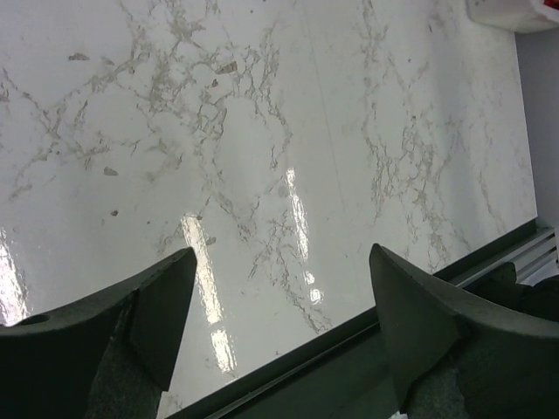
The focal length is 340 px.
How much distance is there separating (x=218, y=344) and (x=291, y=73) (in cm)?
29.0

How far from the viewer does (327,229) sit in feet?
1.305

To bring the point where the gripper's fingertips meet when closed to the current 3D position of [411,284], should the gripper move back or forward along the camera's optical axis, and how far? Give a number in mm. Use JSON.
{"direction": "back", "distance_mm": 49}

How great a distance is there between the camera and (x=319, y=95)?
1.291 ft

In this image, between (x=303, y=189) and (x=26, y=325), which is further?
(x=303, y=189)

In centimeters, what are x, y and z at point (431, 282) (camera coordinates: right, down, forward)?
(4.4, 2.1, 10.2)

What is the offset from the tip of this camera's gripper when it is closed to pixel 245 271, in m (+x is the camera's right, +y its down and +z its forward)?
(-0.037, 0.041, 0.191)

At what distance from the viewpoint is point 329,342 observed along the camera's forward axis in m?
0.401

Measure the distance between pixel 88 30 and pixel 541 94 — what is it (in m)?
0.791

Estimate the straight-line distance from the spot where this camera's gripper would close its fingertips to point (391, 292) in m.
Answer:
0.050

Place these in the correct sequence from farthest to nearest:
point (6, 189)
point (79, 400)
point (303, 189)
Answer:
point (303, 189) → point (6, 189) → point (79, 400)

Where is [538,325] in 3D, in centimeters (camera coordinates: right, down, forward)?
(5.0, 2.3, 6.7)

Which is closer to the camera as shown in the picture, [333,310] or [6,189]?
[6,189]

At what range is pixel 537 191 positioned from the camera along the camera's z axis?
2.385 ft

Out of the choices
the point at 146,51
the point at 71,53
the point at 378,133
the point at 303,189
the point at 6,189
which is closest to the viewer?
the point at 6,189

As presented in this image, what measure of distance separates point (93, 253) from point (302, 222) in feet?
0.671

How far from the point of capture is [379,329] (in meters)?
0.440

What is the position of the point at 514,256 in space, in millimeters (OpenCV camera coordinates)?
(432, 85, 636)

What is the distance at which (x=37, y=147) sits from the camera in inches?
9.89

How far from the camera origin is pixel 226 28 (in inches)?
13.14

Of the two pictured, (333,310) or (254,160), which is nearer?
(254,160)

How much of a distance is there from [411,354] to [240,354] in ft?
0.883

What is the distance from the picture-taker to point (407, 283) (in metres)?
0.103

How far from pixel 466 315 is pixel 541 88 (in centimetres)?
81.0

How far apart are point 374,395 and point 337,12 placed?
0.477 m

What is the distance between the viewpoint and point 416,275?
0.354 feet

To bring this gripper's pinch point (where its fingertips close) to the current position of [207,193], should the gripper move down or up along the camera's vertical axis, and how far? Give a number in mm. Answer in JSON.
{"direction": "up", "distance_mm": 35}
